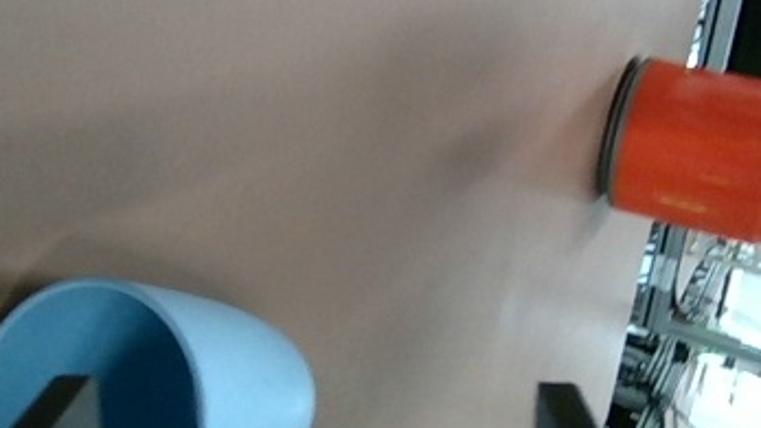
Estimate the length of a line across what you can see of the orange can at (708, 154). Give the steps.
True size ≈ 17.1 cm
Opposite edges: (689, 228), (729, 75)
Apparent size = √((729 - 689)² + (228 - 75)²) = 158 px
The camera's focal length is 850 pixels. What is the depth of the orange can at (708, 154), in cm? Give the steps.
Depth = focal length × true size / apparent size = 850 × 17.1 / 158 = 92.0 cm
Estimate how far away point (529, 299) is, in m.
0.801
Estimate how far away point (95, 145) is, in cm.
26.3
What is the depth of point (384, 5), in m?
0.411
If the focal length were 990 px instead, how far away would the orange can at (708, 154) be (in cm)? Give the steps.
Depth = focal length × true size / apparent size = 990 × 17.1 / 158 = 107.1 cm
